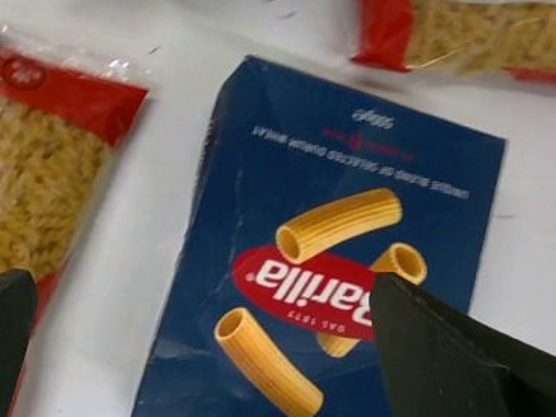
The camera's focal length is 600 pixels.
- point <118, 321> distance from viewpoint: 32.6 cm
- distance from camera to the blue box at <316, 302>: 27.8 cm
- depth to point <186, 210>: 34.1 cm
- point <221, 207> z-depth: 27.4 cm
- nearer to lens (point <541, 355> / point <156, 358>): point <541, 355>
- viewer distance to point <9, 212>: 28.5 cm
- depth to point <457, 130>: 29.8 cm
